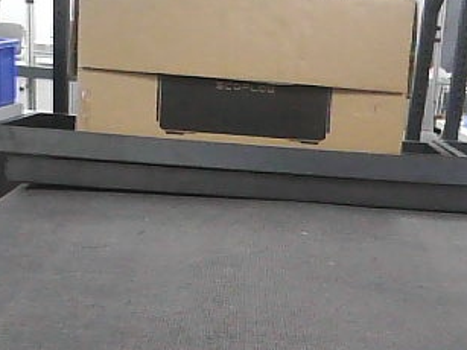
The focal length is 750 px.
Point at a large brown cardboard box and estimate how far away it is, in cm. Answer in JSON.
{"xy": [190, 60], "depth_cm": 100.2}
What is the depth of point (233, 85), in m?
1.01
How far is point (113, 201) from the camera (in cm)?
97.1
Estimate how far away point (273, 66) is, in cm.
100.7
